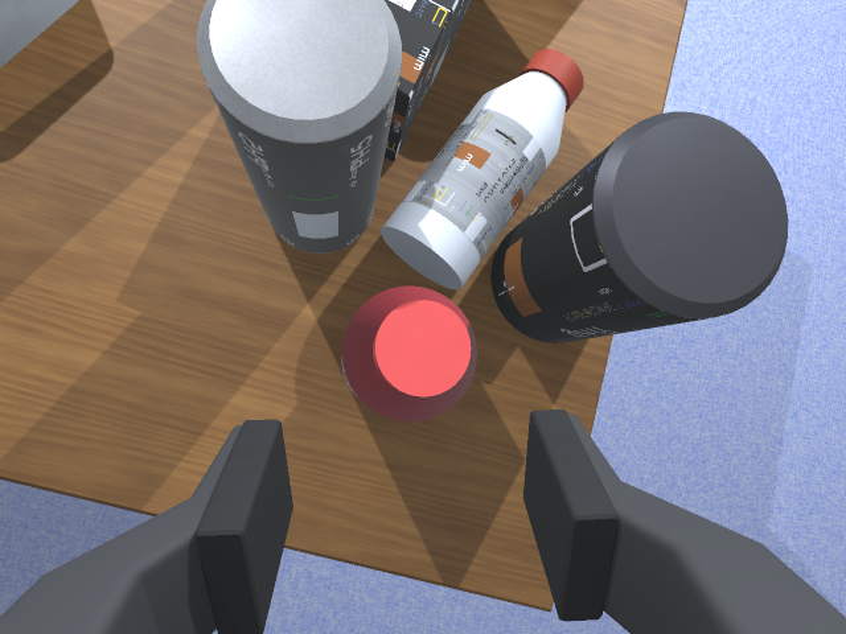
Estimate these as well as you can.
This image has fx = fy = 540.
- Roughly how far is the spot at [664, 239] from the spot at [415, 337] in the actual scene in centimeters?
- 8 centimetres.
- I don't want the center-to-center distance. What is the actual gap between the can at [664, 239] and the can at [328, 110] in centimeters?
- 6 centimetres.
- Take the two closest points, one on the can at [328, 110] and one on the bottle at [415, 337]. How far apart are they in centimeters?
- 3 centimetres.
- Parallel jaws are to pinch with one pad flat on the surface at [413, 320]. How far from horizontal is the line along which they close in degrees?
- 90°.
